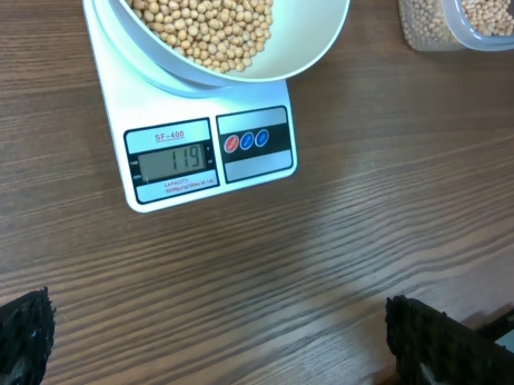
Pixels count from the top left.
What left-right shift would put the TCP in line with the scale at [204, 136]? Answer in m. Left by 0.020 metres.
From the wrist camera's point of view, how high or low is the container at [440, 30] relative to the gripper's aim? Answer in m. Up by 0.054 metres.
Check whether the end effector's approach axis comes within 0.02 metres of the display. No.
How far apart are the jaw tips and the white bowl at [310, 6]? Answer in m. 0.240 metres.
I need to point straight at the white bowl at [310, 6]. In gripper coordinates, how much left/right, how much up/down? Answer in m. Right by 0.059 metres, up by 0.074 metres.
